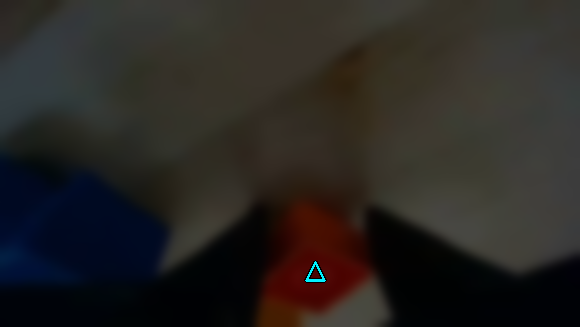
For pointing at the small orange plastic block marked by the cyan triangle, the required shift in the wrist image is down.
